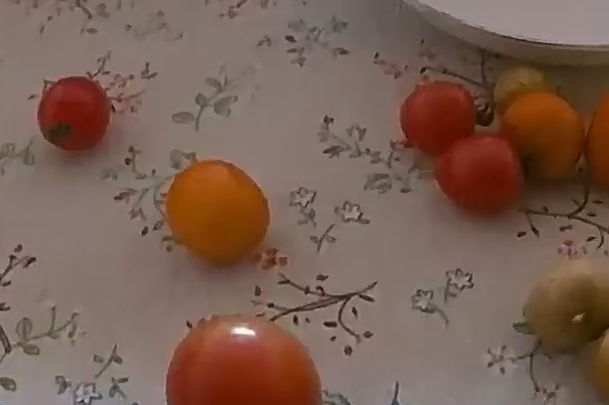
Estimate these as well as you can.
1. If the large red tomato @ (244, 396) should be pushed away from the small red tomato @ (72, 112), do the fingers go on its left or right side in the camera image?
left
2. Panning a tight window horizontally from the small red tomato @ (72, 112) toward the orange fruit @ (218, 210): is that a pan to the left or right?
right
3. Suppose the image is mirrored top-to-bottom; is the small red tomato @ (72, 112) then positioned higher in it than the large red tomato @ (244, 396)?
no
